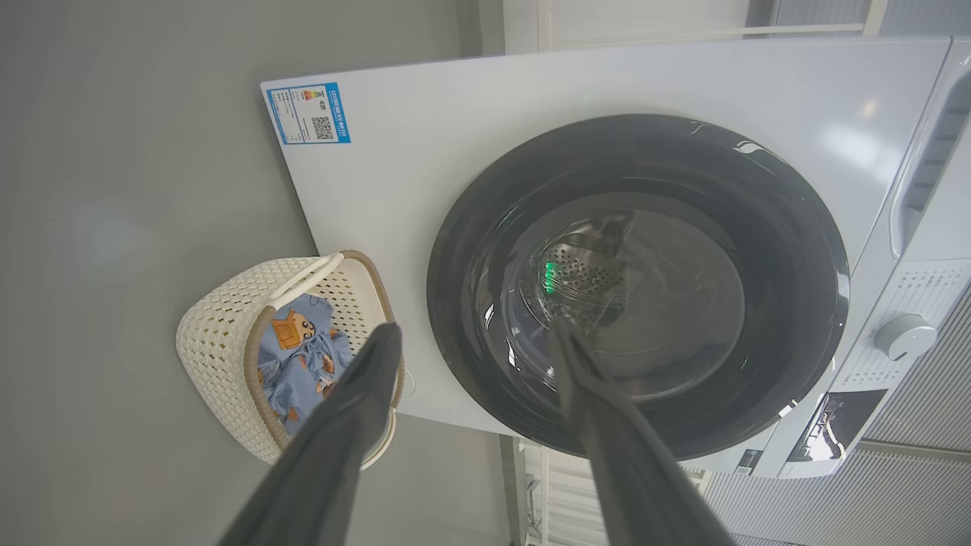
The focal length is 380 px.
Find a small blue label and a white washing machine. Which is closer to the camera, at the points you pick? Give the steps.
Small blue label: pixel (308, 108), depth ≈ 43.4 cm
White washing machine: pixel (686, 194), depth ≈ 36.4 cm
Comparison: 36.4 < 43.4
Answer: white washing machine
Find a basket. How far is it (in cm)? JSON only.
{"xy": [224, 323], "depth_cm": 36.0}
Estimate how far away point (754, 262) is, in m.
0.381
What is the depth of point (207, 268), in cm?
41.4
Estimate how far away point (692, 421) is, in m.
0.476
